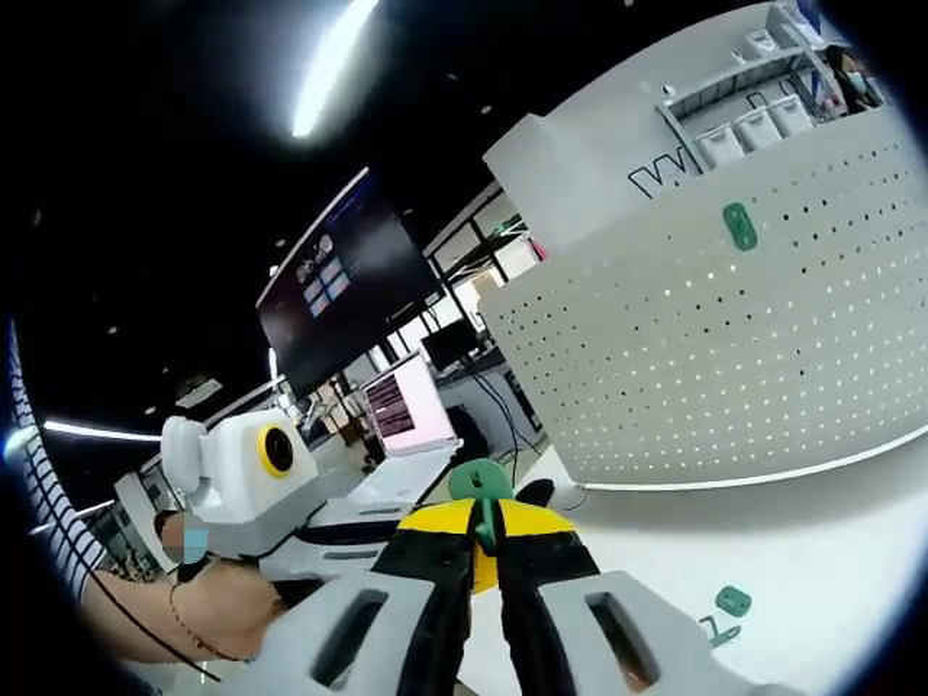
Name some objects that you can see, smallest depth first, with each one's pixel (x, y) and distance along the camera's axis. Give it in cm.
1. green oval plastic piece: [483, 479], 12.2 cm
2. large black monitor: [355, 276], 62.4 cm
3. laptop: [408, 415], 79.4 cm
4. small black monitor: [453, 342], 310.1 cm

